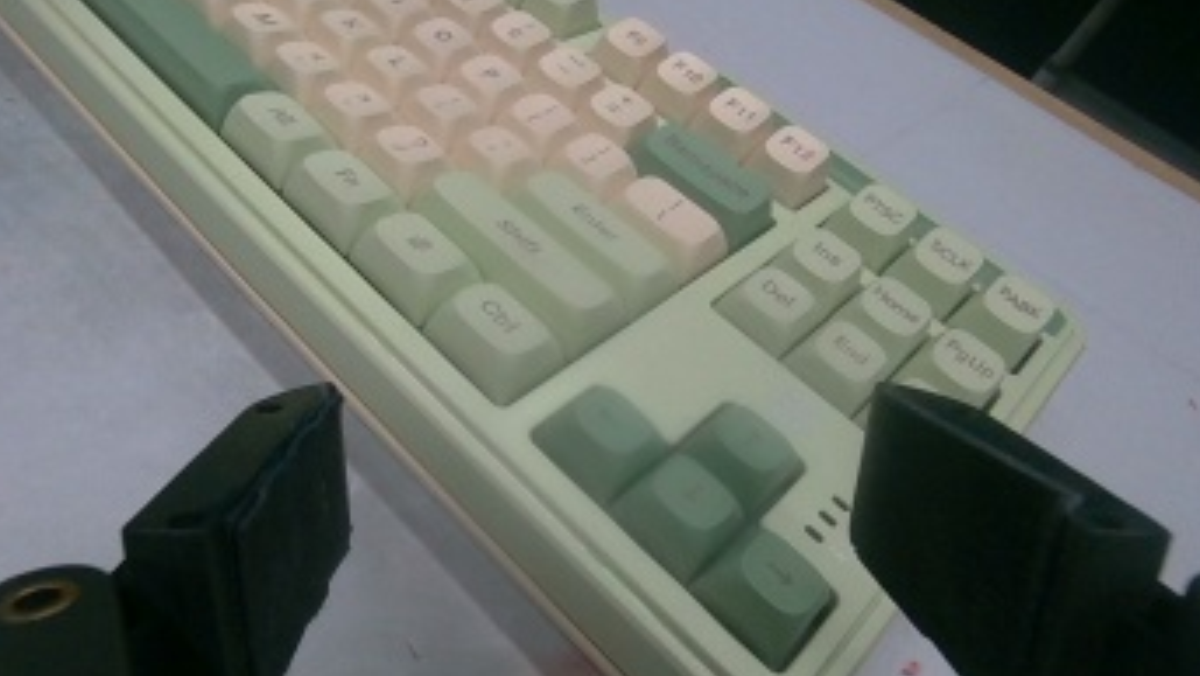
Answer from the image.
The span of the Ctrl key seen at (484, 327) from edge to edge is 2.3 centimetres.
